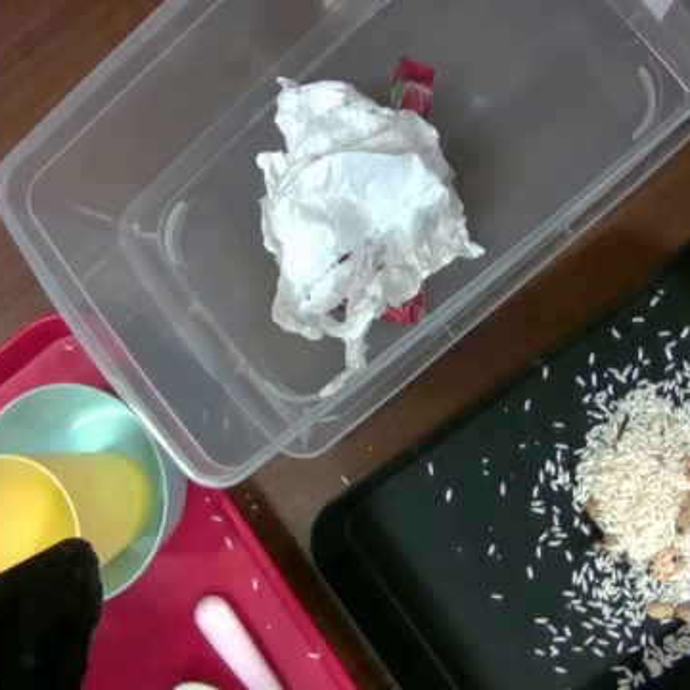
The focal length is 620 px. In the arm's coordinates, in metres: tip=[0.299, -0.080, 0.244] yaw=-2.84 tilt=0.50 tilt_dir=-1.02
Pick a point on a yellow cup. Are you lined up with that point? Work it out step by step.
Yellow cup: at (102, 487)
Spot straight below the gripper: (460, 429)
Offset right in the image ≈ -0.181 m
Offset up in the image ≈ -0.029 m
Image right, in the arm's axes = (cos(yaw), sin(yaw)) = (cos(-2.84), sin(-2.84)) = (-0.955, -0.297)
Image up, in the arm's axes = (-sin(yaw), cos(yaw)) = (0.297, -0.955)
Move = offset right × image right + offset up × image up = -0.181 × (-0.955, -0.297) + (-0.029) × (0.297, -0.955) = (0.164, 0.081) m
Target = tip + move = (0.299, -0.080) + (0.164, 0.081) = (0.463, 0.001) m
Length of the move = √(0.164² + 0.081²) = 0.183 m
Lined up (within 0.02 m)? 0.183 ≥ 0.02, so no
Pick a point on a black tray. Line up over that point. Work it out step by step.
Black tray: at (409, 568)
Spot straight below the gripper: (460, 429)
Offset right in the image ≈ -0.028 m
Offset up in the image ≈ -0.078 m
Image right, in the arm's axes = (cos(yaw), sin(yaw)) = (cos(-2.84), sin(-2.84)) = (-0.955, -0.297)
Image up, in the arm's axes = (-sin(yaw), cos(yaw)) = (0.297, -0.955)
Move = offset right × image right + offset up × image up = -0.028 × (-0.955, -0.297) + (-0.078) × (0.297, -0.955) = (0.004, 0.083) m
Target = tip + move = (0.299, -0.080) + (0.004, 0.083) = (0.303, 0.003) m
Length of the move = √(0.004² + 0.083²) = 0.083 m
Lined up before moving (within 0.02 m)? 0.083 ≥ 0.02, so no
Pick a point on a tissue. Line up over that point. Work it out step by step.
Tissue: at (361, 204)
Spot straight below the gripper: (460, 429)
Offset right in the image ≈ -0.048 m
Offset up in the image ≈ 0.115 m
Image right, in the arm's axes = (cos(yaw), sin(yaw)) = (cos(-2.84), sin(-2.84)) = (-0.955, -0.297)
Image up, in the arm's axes = (-sin(yaw), cos(yaw)) = (0.297, -0.955)
Move = offset right × image right + offset up × image up = -0.048 × (-0.955, -0.297) + 0.115 × (0.297, -0.955) = (0.080, -0.096) m
Target = tip + move = (0.299, -0.080) + (0.080, -0.096) = (0.379, -0.176) m
Length of the move = √(0.080² + (-0.096)²) = 0.125 m
Lined up before moving (within 0.02 m)? 0.125 ≥ 0.02, so no
